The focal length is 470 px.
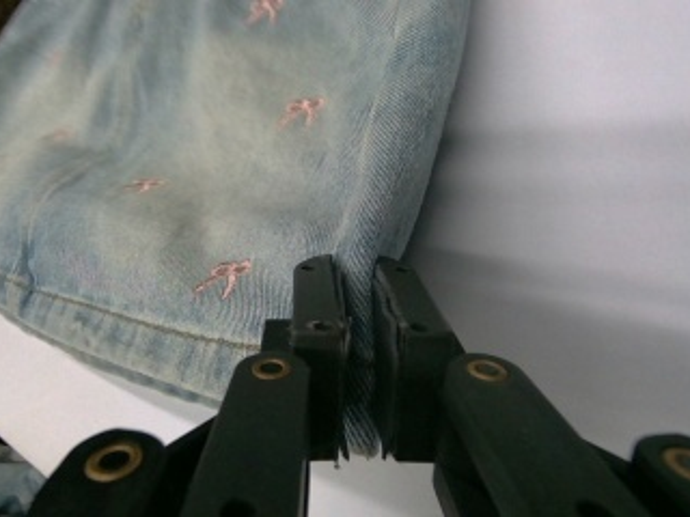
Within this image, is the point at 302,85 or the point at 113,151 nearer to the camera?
the point at 302,85

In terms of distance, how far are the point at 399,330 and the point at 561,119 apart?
98 millimetres

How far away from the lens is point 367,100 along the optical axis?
0.16 meters

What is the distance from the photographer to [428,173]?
129 mm

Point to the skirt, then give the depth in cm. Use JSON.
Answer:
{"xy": [171, 184], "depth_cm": 19.7}

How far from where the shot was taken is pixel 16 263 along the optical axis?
21.7 centimetres

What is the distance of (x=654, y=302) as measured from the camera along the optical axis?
0.12 m

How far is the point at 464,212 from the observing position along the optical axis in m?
0.15

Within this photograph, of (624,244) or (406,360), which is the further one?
(624,244)

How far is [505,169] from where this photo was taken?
0.14 meters

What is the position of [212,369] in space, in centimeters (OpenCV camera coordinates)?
(-3.7, 3.1, 12.9)

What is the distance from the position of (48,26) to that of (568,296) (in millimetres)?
382

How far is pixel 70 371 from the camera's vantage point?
0.23 m

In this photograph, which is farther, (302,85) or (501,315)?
(302,85)

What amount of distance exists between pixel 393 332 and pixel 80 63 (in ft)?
1.06

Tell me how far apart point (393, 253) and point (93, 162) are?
0.20 m

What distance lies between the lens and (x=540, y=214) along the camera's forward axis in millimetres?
135

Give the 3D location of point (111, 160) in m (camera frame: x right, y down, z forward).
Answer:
(-0.123, -0.052, 0.237)
